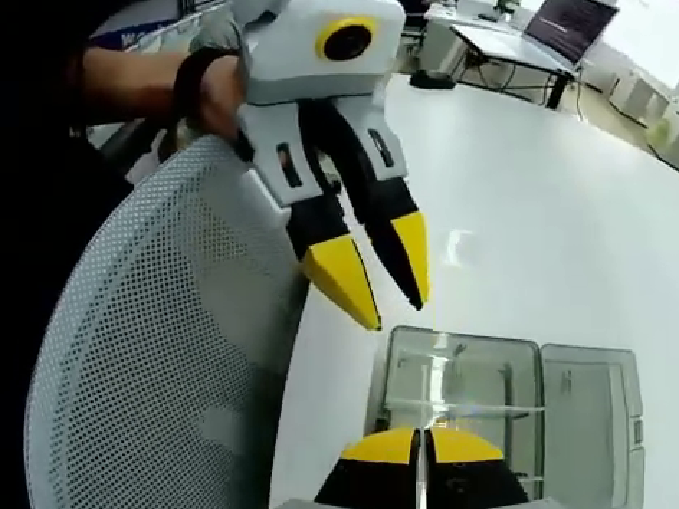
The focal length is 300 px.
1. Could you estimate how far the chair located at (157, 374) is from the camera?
~17.4 cm
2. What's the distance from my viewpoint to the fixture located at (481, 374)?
~22.0 cm
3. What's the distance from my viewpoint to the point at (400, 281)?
~15.8 cm
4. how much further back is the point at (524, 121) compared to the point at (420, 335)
~28.9 cm
